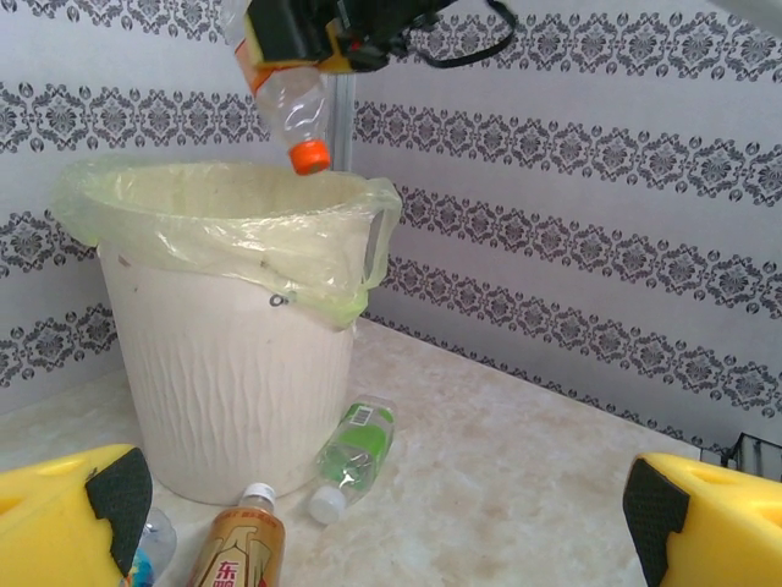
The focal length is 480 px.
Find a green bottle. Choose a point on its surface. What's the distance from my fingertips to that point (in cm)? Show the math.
Where the fingertips would meet: at (386, 473), depth ≈ 9.4 cm
Green bottle: at (351, 457), depth ≈ 47.5 cm
Ahead = object depth - fingertip depth = 47.5 - 9.4 = 38.1 cm
Right of the fingertips ≈ -3.2 cm
Down from the fingertips ≈ 12.4 cm
Total distance = sqrt(ahead^2 + right^2 + down^2) = sqrt(38.1^2 + (-3.2)^2 + 12.4^2) = 40.2 cm
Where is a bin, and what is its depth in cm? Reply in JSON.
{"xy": [242, 268], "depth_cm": 36.1}
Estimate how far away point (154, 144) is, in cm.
63.5
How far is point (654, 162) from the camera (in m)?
0.620
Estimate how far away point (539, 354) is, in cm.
79.4
